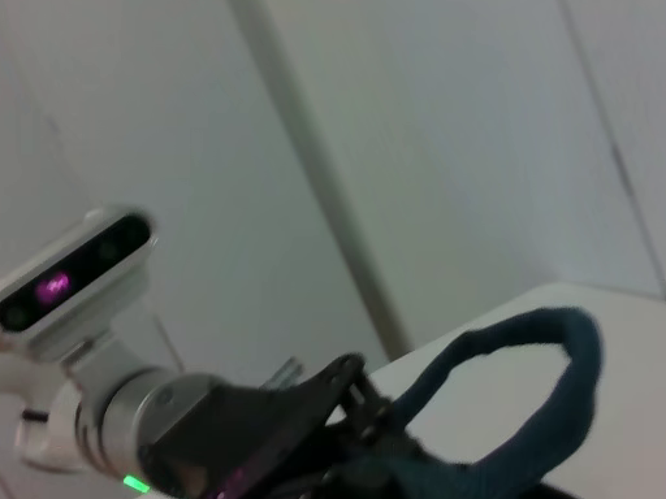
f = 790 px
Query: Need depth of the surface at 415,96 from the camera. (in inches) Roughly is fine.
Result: Looks like 34in.
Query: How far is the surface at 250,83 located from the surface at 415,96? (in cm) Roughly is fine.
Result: 39cm
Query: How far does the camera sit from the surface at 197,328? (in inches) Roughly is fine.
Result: 47in or so.
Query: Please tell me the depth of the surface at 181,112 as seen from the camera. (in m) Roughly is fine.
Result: Looks like 1.17m.
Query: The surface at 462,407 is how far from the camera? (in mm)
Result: Roughly 649mm.
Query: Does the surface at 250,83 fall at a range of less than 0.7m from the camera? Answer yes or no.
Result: no
